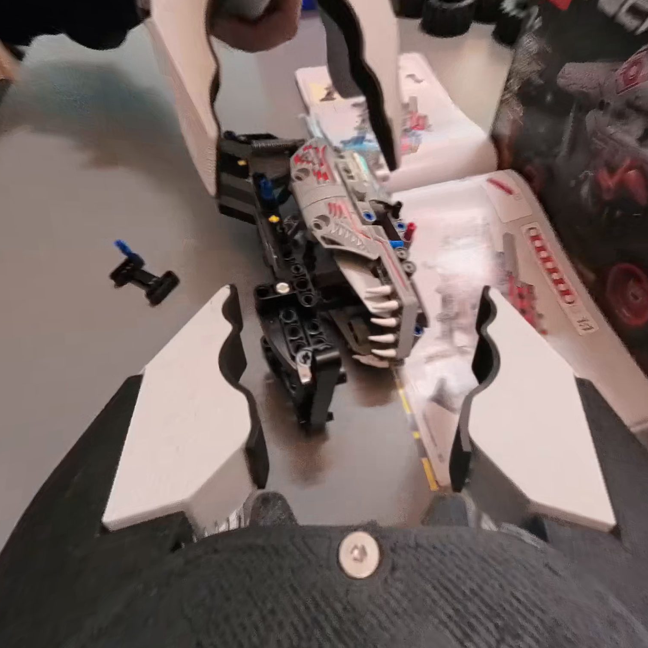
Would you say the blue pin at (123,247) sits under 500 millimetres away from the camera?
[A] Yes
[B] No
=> [A] Yes
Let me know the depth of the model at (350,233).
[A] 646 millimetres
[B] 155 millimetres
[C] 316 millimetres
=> [B] 155 millimetres
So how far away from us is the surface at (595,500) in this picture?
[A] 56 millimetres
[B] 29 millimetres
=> [A] 56 millimetres
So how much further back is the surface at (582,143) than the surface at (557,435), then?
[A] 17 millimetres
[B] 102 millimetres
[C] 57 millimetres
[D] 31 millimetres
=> [B] 102 millimetres
